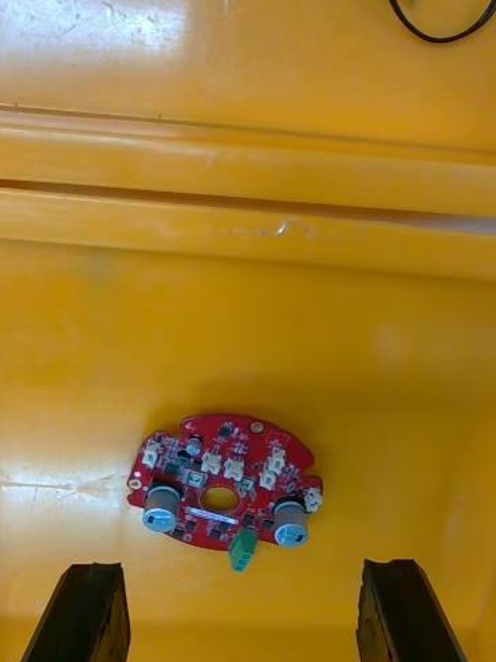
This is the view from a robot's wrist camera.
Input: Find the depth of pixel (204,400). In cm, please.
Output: 24.5 centimetres
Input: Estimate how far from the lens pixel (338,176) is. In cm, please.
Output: 19.4 centimetres
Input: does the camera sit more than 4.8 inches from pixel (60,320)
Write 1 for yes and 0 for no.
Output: 1
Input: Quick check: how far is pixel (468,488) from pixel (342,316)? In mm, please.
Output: 120 millimetres
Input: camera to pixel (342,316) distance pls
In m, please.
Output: 0.234 metres
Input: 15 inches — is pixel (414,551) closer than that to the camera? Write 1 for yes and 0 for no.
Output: 1
